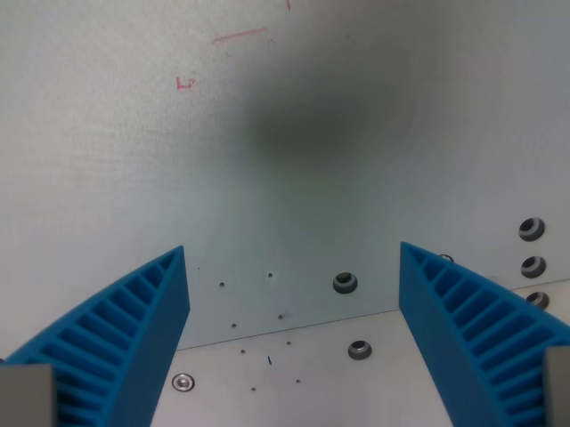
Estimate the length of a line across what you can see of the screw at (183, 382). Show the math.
Real span ≈ 1.8 cm
Edge pixels: (172, 382), (194, 382)
Span in the image = 194 − 172 = 22 px
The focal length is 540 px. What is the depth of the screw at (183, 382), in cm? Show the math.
Depth = focal length × real span ÷ span in the image = 540 × 1.8 ÷ 22 = 44.2 cm
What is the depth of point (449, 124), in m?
0.354
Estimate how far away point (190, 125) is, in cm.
35.1
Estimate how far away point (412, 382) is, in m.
0.443
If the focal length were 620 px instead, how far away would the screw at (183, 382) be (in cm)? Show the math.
Depth = focal length × real span ÷ span in the image = 620 × 1.8 ÷ 22 = 50.7 cm
